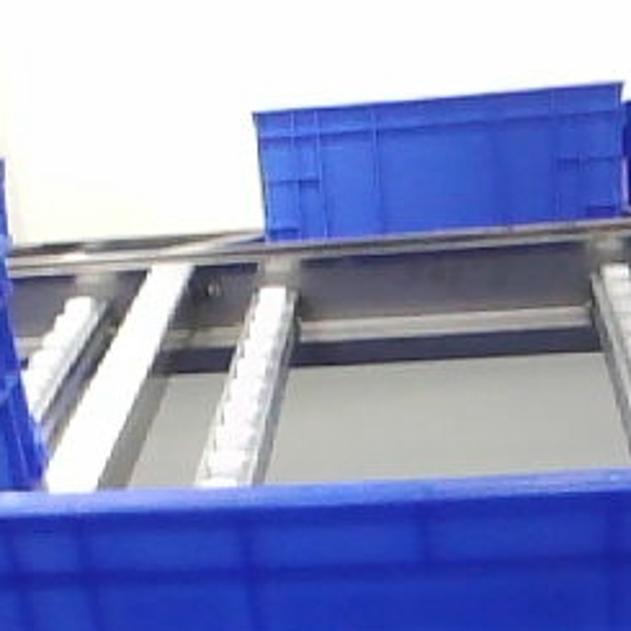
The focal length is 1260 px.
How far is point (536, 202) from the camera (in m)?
1.412
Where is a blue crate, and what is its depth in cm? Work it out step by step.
Location: (503, 158)
Edges: (263, 179), (620, 149)
Size in the image = sqrt((620 - 263)^2 + (179 - 149)^2) = 358 px
Actual size ≈ 39.6 cm
Distance from the camera = focal length * actual size / size in the image = 1260 * 39.6 / 358 = 139.4 cm
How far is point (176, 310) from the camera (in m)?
1.050
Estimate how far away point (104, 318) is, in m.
1.110
